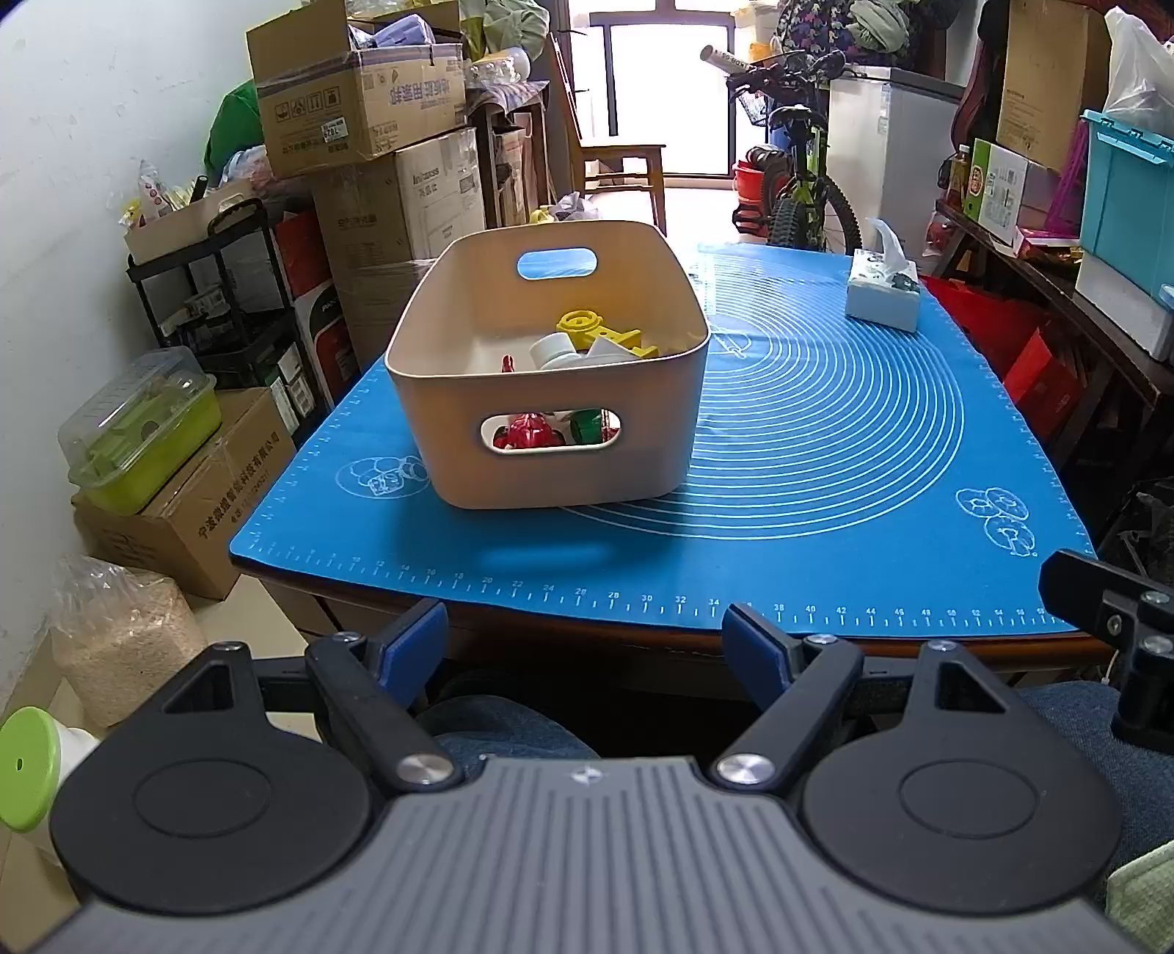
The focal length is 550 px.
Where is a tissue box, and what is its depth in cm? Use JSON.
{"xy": [882, 299], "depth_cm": 54.2}
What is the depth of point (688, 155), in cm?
286.5
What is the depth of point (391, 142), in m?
0.89
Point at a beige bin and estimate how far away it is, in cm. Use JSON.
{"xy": [475, 312], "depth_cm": 53.9}
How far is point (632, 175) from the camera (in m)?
2.13
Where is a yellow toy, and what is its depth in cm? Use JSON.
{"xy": [572, 323], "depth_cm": 52.9}
